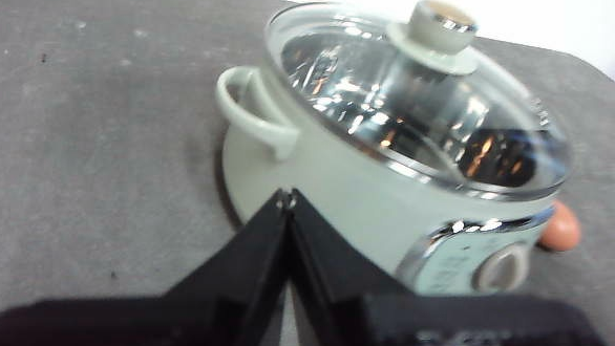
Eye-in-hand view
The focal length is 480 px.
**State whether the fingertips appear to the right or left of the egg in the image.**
left

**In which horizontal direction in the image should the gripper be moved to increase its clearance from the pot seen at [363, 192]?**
left

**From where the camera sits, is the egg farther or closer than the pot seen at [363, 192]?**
farther

